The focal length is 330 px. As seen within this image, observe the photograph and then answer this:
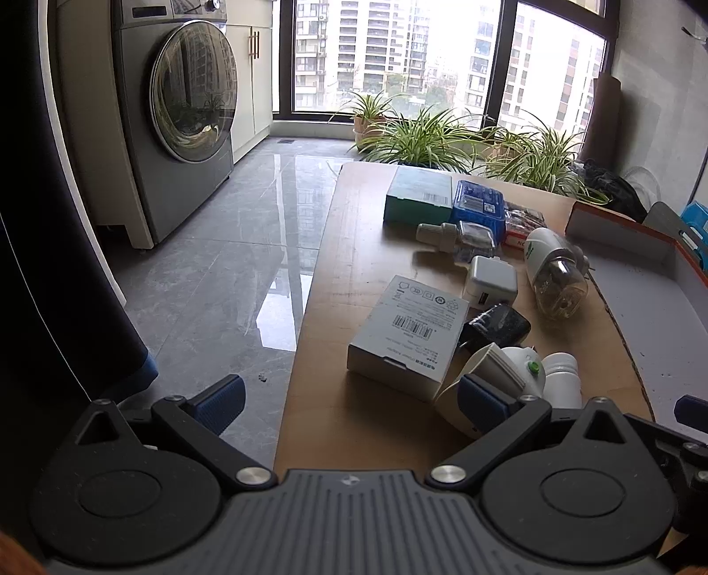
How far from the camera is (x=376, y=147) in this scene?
1313 mm

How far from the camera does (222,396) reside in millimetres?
115

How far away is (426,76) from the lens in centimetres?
149.9

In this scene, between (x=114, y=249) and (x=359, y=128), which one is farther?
(x=359, y=128)

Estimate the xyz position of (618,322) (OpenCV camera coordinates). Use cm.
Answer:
(26.7, 2.0, 25.3)

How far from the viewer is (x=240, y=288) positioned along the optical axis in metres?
0.810

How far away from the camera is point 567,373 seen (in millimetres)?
162

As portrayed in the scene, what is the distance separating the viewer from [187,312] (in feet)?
2.415

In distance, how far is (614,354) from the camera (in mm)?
226

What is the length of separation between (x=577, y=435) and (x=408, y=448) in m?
0.113

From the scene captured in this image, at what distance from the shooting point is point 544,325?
0.816 ft

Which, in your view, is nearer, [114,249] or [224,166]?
[114,249]

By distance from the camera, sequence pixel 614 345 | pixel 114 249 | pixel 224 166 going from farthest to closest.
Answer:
pixel 224 166
pixel 114 249
pixel 614 345

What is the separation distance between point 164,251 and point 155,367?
1.559 ft

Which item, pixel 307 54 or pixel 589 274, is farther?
pixel 307 54

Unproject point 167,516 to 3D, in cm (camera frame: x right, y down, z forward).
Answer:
(-3.3, 3.8, 4.3)

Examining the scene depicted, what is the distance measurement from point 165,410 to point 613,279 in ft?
1.418

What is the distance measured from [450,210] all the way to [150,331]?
0.705m

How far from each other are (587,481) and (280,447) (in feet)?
0.495

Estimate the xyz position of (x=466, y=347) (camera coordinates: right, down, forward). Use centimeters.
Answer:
(7.4, 2.9, 20.6)

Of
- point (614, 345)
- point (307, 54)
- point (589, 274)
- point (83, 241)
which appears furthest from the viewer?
point (307, 54)

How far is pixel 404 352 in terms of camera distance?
18.1 cm

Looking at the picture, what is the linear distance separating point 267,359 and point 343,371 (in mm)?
497
